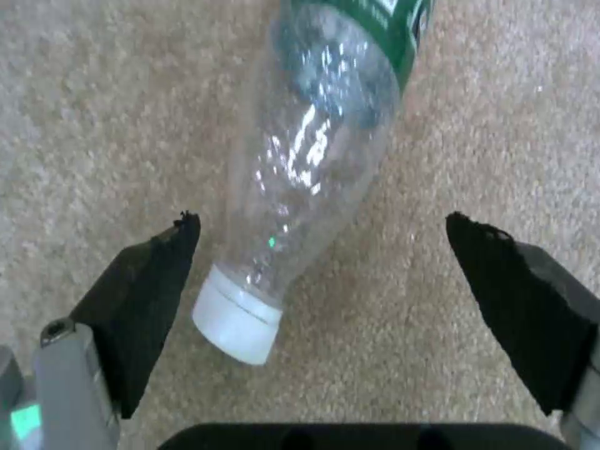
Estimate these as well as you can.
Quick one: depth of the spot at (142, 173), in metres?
It's roughly 0.138 m from the lens.

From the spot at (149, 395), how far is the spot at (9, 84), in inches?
approx 4.8 in

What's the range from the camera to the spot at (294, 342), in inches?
The spot at (294, 342) sits about 5.4 in away.

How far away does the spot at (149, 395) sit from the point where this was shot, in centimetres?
The camera is 12.7 cm from the spot at (149, 395).

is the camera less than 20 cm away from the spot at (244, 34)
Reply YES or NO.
YES

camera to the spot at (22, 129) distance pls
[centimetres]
Roughly 13.3 cm from the viewpoint.

